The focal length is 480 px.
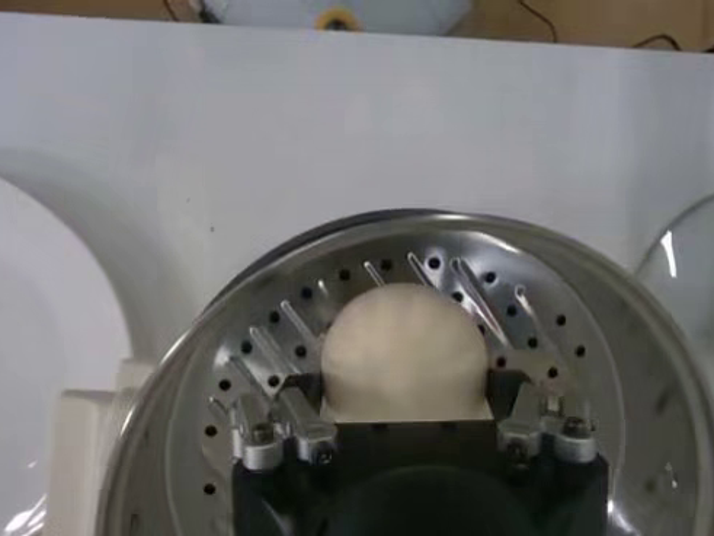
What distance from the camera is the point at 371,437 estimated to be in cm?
15.6

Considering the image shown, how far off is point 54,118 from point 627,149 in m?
0.49

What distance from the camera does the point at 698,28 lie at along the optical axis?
114.5cm

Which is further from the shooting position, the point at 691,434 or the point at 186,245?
the point at 186,245

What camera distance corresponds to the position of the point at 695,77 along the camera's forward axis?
425 millimetres

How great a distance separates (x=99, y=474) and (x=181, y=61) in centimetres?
30.5

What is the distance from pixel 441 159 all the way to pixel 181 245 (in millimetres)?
232

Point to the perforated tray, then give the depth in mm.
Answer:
(535, 328), 287 mm

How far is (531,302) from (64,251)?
0.34 m

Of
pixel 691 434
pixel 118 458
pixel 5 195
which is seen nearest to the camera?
pixel 118 458

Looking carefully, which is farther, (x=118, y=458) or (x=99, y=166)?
(x=99, y=166)

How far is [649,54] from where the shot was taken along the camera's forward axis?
418 mm

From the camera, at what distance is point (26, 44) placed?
1.248 ft

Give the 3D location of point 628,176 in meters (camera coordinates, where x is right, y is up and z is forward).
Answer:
(0.256, 0.086, 0.432)

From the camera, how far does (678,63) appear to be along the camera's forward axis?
42.2 cm

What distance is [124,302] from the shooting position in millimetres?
410

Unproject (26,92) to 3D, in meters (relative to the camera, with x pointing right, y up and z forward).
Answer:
(-0.251, 0.133, 0.385)

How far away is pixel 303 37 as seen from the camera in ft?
1.29
